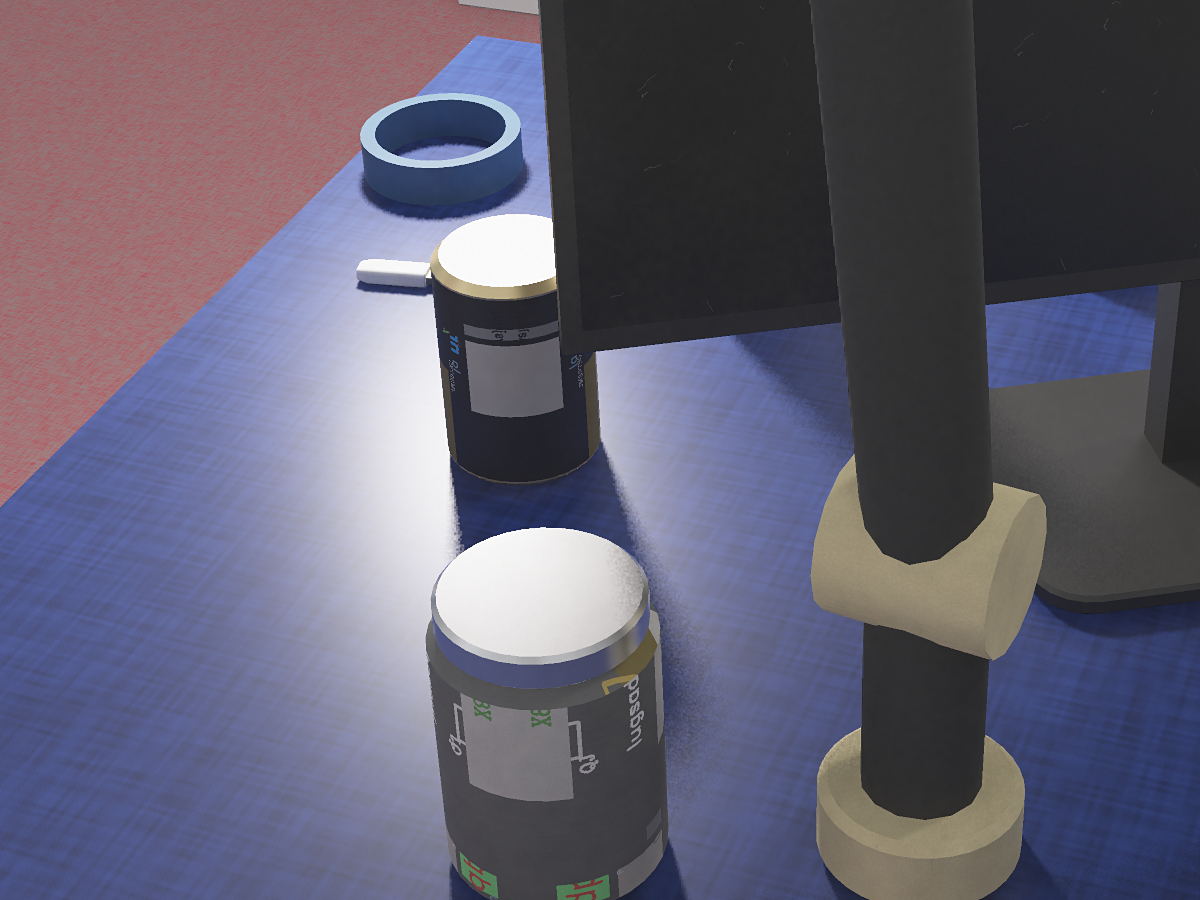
Seen from the camera, the jar at pixel (549,716) lies at a depth of 0.860 m.
The offset in depth of the can at pixel (509,355) relative to the spot at pixel (483,543) is 0.201 m.
For the spot at pixel (204,73) versus the plug at pixel (394,273), the deeper object is the spot at pixel (204,73).
The vector from the jar at pixel (549,716) to the plug at pixel (394,273) has a length of 0.493 m.
The camera's distance to the spot at pixel (959,785) comes out to 0.901 m.
The can at pixel (509,355) lies at a distance from the spot at pixel (627,563) of about 0.237 m.
Behind the spot at pixel (627,563), at a greater camera distance, sits the spot at pixel (447,383), by 0.247 m.
